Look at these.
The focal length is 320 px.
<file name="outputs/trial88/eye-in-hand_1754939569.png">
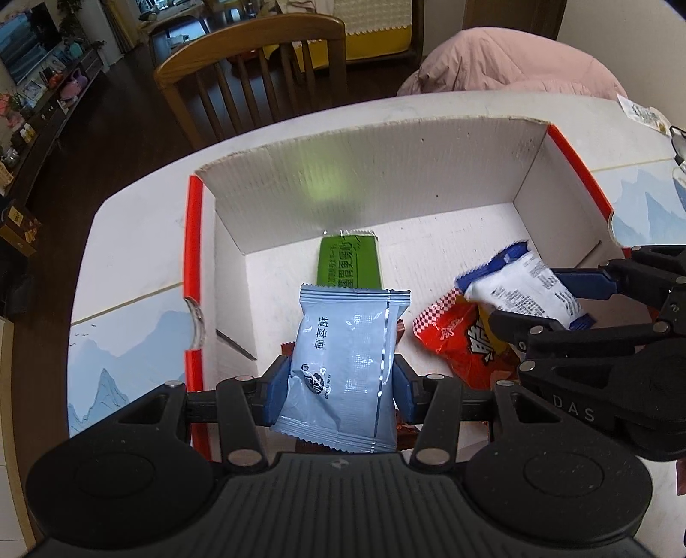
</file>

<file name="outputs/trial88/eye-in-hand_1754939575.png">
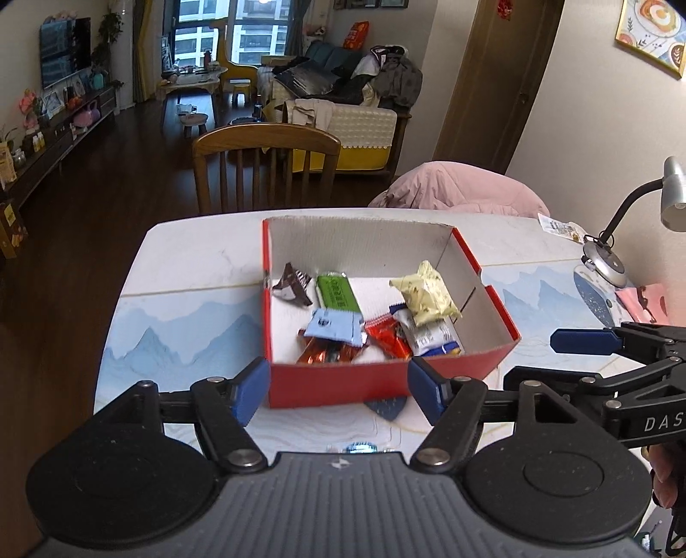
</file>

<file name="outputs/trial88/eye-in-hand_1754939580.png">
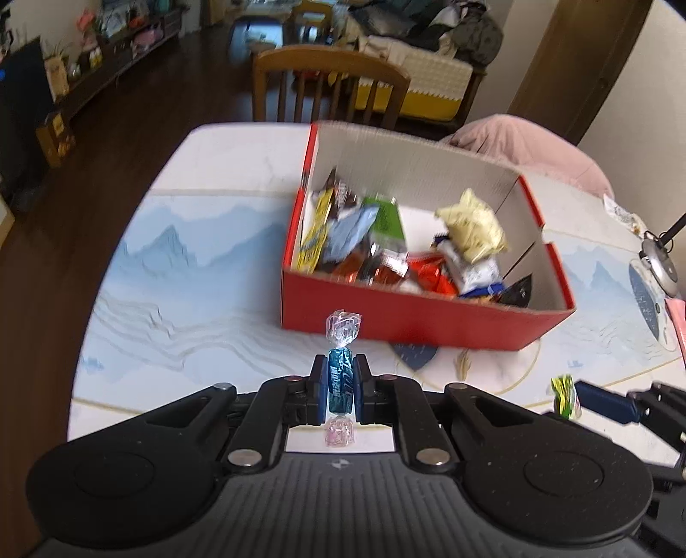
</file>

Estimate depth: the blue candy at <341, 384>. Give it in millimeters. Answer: Approximately 127 mm
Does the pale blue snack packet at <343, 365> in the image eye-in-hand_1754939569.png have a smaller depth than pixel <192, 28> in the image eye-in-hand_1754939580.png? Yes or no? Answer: Yes
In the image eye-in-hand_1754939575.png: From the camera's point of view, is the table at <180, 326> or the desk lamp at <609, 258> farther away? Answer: The desk lamp
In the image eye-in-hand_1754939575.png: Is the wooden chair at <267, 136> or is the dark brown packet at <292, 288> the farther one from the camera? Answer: The wooden chair
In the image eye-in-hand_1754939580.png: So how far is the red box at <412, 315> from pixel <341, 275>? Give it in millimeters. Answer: Approximately 74 mm
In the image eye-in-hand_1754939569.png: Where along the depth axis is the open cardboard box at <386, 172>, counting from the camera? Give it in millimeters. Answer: Approximately 234 mm
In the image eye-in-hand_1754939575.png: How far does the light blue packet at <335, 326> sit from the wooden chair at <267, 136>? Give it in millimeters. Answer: Approximately 765 mm
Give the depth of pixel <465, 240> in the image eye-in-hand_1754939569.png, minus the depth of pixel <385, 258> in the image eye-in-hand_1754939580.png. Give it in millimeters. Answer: -65 mm
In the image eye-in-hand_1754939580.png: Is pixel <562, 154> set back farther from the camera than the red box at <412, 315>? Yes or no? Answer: Yes
